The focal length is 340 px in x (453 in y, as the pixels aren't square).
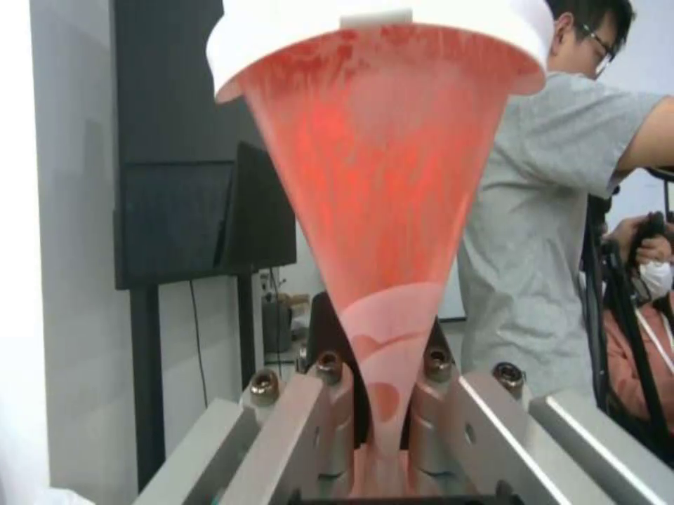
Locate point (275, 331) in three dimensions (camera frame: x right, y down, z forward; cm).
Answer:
(-30.2, 28.0, 162.0)

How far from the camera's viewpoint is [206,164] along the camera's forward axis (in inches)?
29.38

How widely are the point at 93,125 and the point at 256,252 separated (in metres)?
0.454

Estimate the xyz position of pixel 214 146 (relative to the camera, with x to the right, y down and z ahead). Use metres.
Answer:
(-0.288, -0.185, 0.785)

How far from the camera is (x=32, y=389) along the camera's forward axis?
605 millimetres

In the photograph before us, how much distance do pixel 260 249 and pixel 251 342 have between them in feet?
1.081

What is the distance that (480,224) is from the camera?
30.91 inches

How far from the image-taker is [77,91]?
2.236ft

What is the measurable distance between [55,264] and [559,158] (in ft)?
3.192

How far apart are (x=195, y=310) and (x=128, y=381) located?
10.31 inches

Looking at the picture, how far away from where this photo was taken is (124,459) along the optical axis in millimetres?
745

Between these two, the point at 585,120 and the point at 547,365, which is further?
the point at 547,365

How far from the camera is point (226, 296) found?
117.9cm

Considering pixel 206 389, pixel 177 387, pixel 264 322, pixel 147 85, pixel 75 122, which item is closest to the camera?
pixel 147 85

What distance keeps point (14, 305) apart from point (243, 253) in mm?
459

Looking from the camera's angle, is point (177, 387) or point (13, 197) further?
point (177, 387)

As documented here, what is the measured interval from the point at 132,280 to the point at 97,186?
0.295 metres

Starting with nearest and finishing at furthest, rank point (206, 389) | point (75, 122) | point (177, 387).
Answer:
point (75, 122) → point (177, 387) → point (206, 389)

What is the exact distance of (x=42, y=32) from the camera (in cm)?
62.1

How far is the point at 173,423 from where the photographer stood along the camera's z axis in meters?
0.888

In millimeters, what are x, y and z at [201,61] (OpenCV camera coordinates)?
(-301, -314, 737)

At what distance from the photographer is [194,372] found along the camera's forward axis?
3.233 ft

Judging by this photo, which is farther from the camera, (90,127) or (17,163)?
(90,127)
